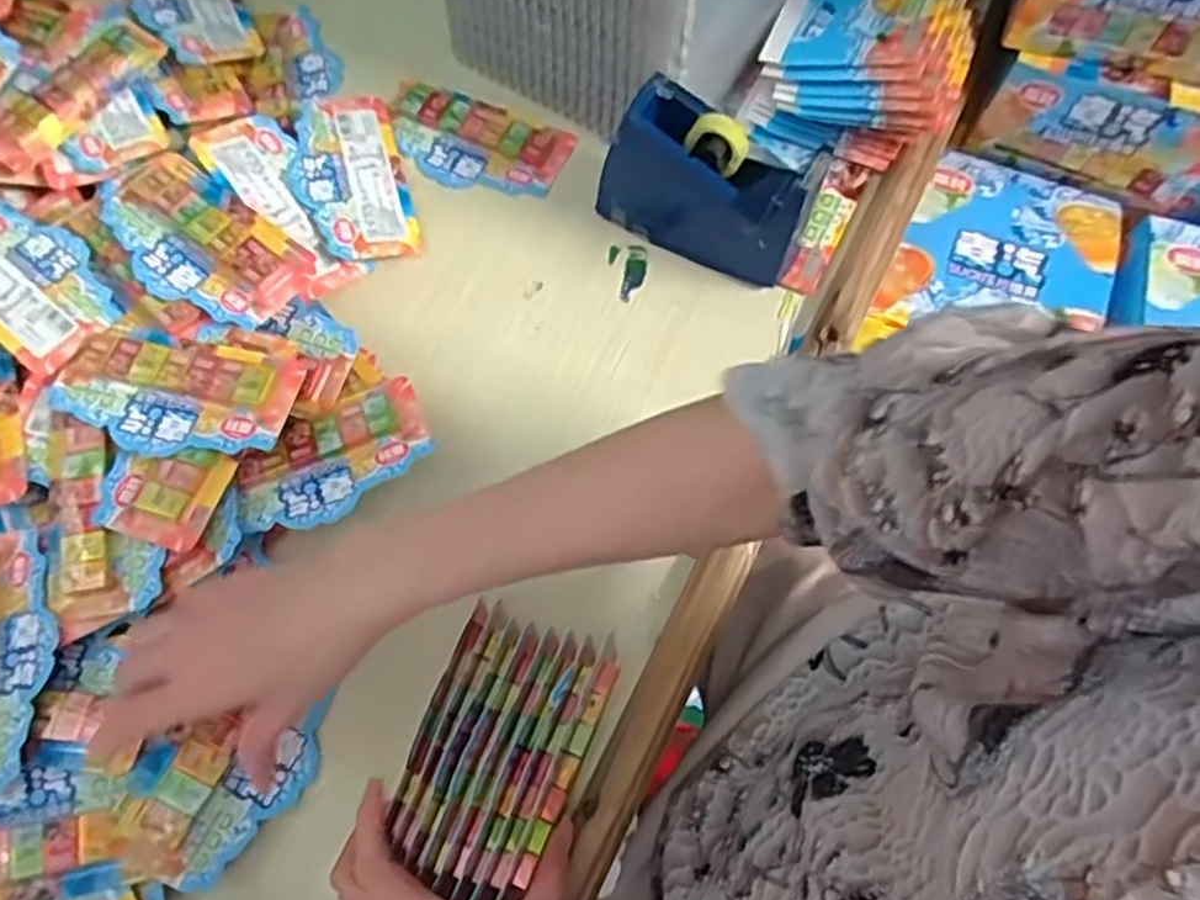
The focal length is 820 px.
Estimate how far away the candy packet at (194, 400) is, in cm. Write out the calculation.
Edge pixels: (52, 380), (286, 421)
True size: about 13.9 cm
Size in the image = sqrt((286 - 52)^2 + (421 - 380)^2) = 238 px
Depth = focal length * true size / size in the image = 820 * 13.9 / 238 = 47.9 cm
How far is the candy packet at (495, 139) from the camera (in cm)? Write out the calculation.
Edge pixels: (390, 105), (564, 167)
True size: about 13.6 cm
Size in the image = sqrt((564 - 390)^2 + (167 - 105)^2) = 185 px
Depth = focal length * true size / size in the image = 820 * 13.6 / 185 = 60.3 cm
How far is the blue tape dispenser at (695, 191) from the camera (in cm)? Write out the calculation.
Edge pixels: (614, 137), (794, 235)
True size: about 13.3 cm
Size in the image = sqrt((794 - 614)^2 + (235 - 137)^2) = 205 px
Depth = focal length * true size / size in the image = 820 * 13.3 / 205 = 53.2 cm
